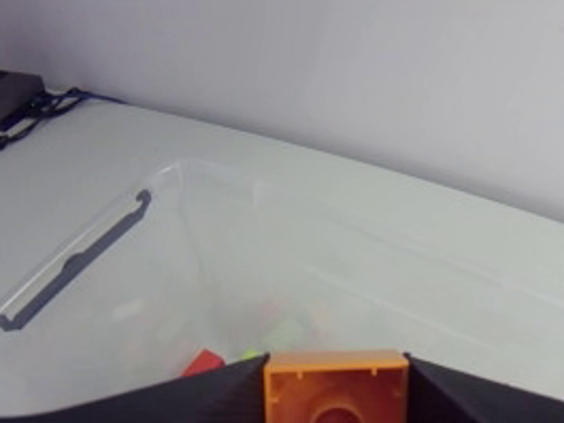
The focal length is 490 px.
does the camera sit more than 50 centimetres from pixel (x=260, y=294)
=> nope
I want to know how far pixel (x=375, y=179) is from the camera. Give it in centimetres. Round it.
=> Estimated at 55 centimetres.
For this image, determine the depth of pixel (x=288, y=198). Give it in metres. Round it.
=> I'd estimate 0.26 metres.
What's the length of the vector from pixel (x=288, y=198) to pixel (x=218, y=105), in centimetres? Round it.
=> Roughly 45 centimetres in a straight line.
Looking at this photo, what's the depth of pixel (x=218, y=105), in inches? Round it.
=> Approximately 26 inches.
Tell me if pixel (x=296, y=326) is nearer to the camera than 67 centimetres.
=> yep
